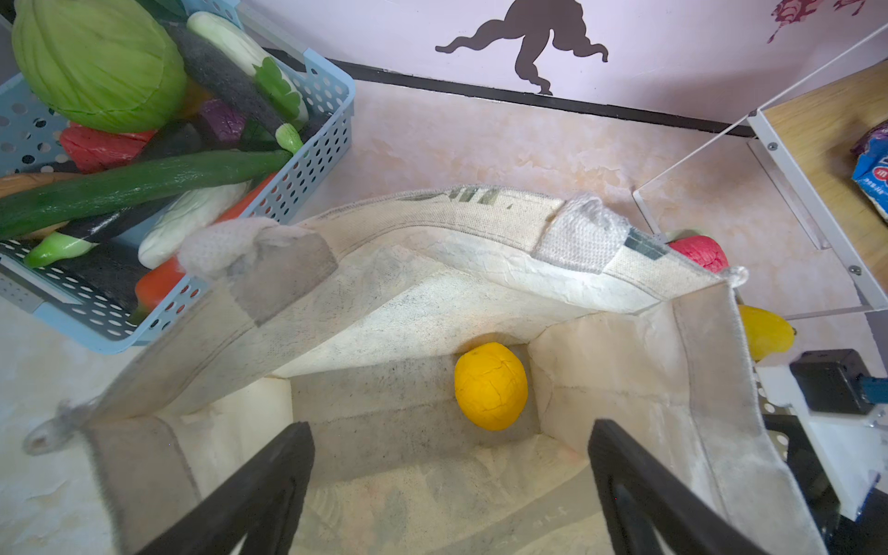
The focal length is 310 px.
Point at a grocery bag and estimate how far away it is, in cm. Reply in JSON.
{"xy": [334, 322], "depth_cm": 16.2}
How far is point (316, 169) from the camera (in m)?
0.334
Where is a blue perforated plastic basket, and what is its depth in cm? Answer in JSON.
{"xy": [81, 311], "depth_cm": 23.2}
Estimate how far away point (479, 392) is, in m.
0.280
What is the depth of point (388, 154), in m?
0.395
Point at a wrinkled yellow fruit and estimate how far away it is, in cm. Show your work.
Pixel: (491, 378)
Opposite edges: (459, 404), (524, 371)
Apparent size = sqrt((524 - 459)**2 + (404 - 371)**2) = 73 px
True size ~ 6.8 cm
Distance = focal length * true size / apparent size = 310 * 6.8 / 73 = 28.9 cm
